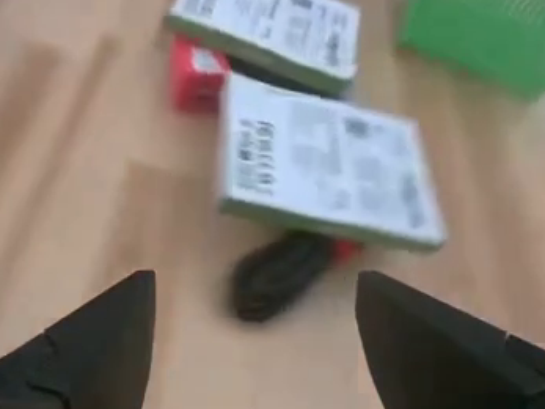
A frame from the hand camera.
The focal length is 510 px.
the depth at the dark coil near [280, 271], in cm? 24.2 centimetres
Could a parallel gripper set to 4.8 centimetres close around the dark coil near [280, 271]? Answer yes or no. yes
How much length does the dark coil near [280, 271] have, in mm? 60 millimetres
